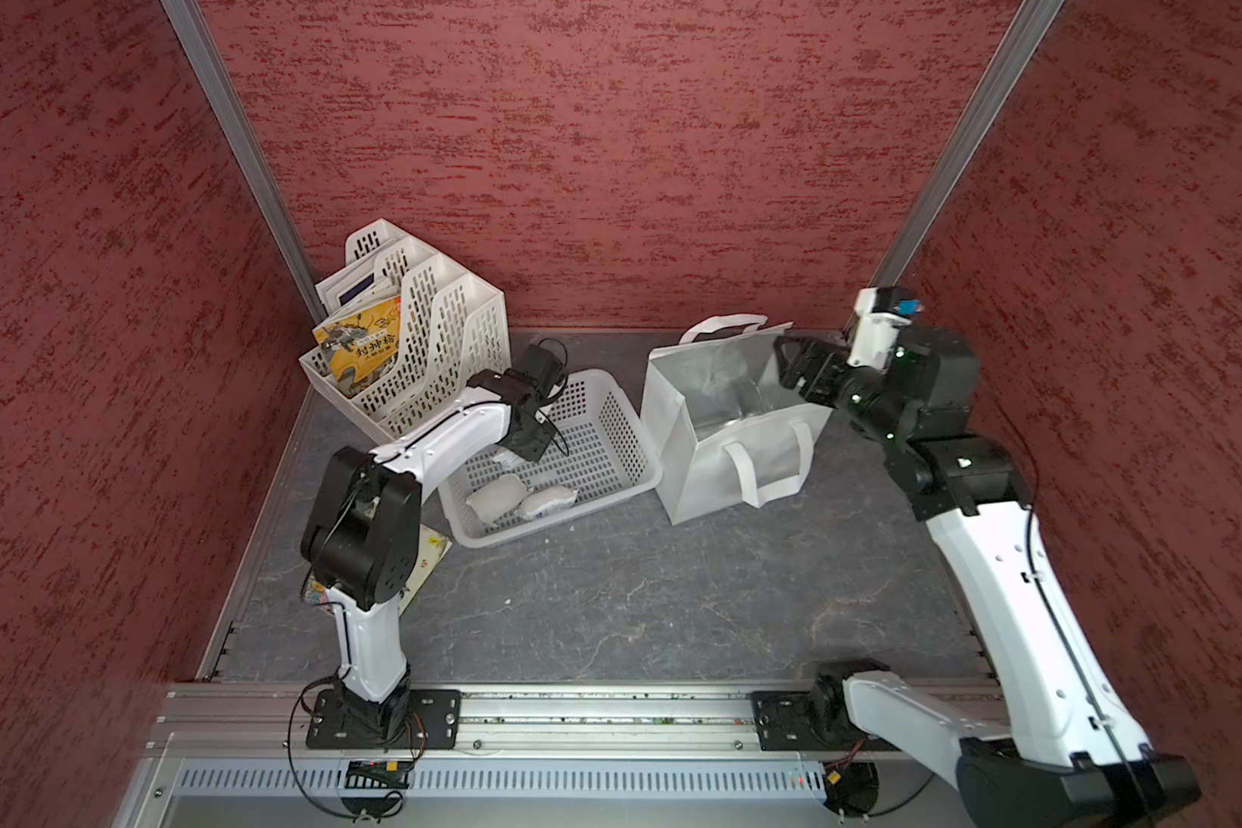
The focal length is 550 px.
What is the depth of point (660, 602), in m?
0.864
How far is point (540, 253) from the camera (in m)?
1.111
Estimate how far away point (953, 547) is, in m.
0.459
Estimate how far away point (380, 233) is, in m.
1.046
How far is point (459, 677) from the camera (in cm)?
79.1
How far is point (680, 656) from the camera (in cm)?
81.4
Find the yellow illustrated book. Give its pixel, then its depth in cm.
(357, 347), 98.0 cm
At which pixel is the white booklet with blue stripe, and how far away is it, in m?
(361, 289), 0.964 m
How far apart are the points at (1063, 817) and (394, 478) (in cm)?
55.0
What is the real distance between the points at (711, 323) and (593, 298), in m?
0.449
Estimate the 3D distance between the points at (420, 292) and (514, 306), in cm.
27.2
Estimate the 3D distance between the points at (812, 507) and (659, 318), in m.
0.519
